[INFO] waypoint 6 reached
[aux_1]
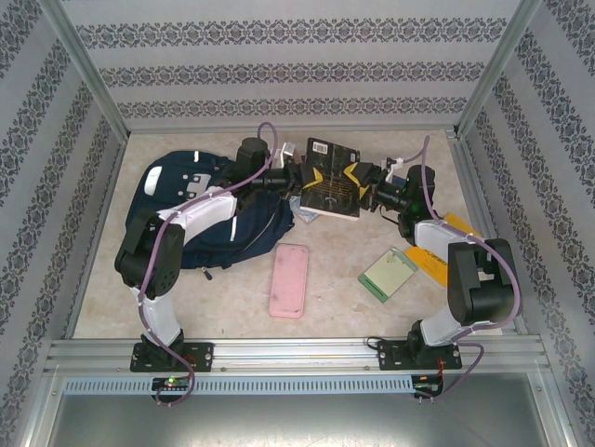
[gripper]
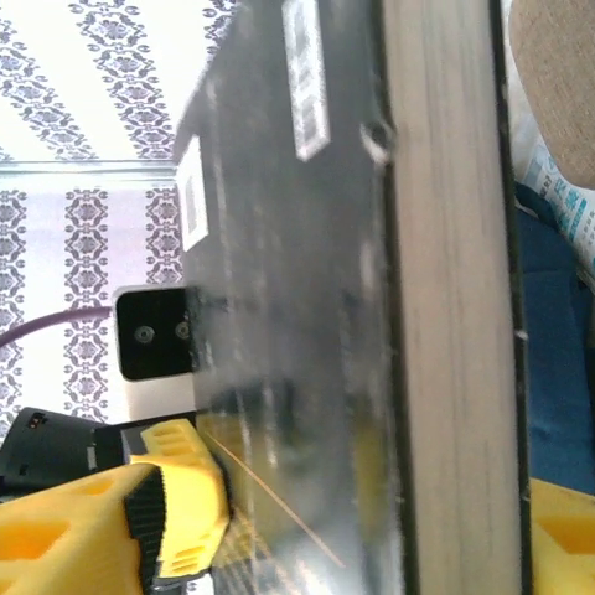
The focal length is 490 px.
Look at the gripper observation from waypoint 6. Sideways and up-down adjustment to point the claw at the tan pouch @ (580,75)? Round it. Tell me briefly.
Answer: Roughly 14 cm right and 7 cm up.
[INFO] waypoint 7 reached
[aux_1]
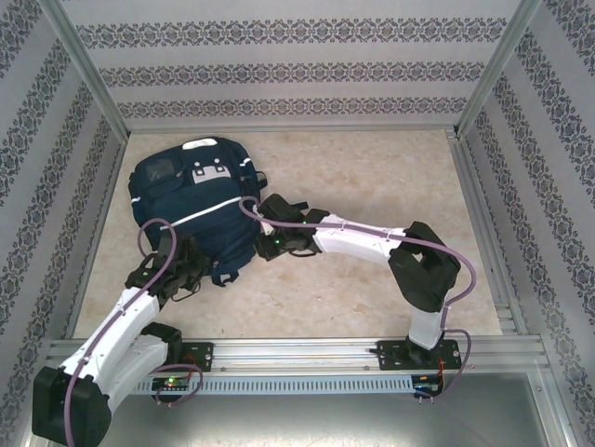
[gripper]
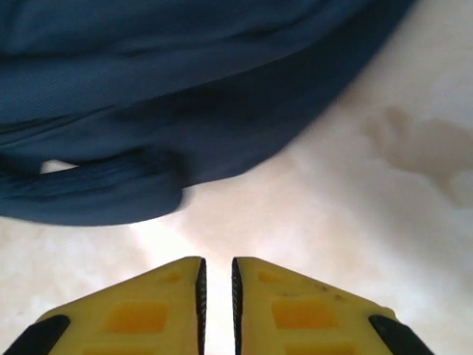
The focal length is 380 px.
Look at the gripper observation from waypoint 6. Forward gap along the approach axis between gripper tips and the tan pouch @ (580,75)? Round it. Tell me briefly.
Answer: That'd be 20 cm.
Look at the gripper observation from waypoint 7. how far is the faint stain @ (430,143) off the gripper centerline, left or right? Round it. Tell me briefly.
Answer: It's 8 cm right.
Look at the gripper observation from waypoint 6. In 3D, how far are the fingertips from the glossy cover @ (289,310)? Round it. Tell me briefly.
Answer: It's 4 cm.
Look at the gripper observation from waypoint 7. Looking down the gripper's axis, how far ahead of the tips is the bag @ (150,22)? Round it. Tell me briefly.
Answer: 5 cm in the pointing direction.
